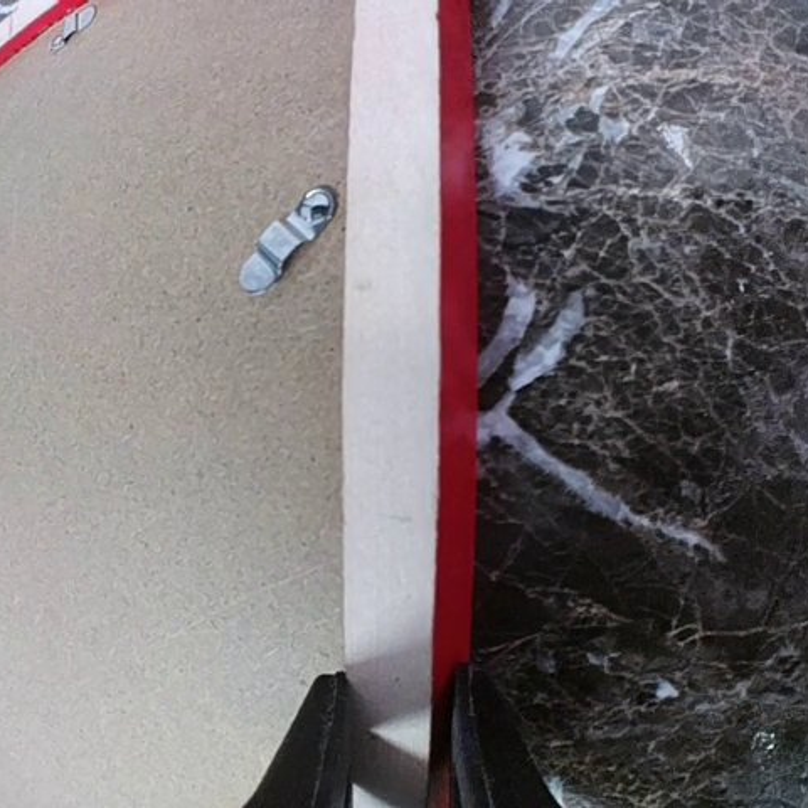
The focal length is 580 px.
Operator: Is the small metal clip located at (x=318, y=206) still farther away than 110 millimetres along the line the tool tip is pointing? Return a boolean.
Robot: false
Operator: Is the small metal clip located at (x=318, y=206) on the gripper's line, within 40 millimetres? Return a boolean.
Robot: false
Operator: With respect to the gripper, is the dark marble located at (x=714, y=615) located on the left or on the right?
Robot: To line up with the dark marble located at (x=714, y=615), the gripper must shift right.
Operator: Find the gripper-frame vertical offset from the pointing axis to the dark marble located at (x=714, y=615).
Robot: Relative to where the jaws point in the wrist view, the dark marble located at (x=714, y=615) is 19 millimetres up.
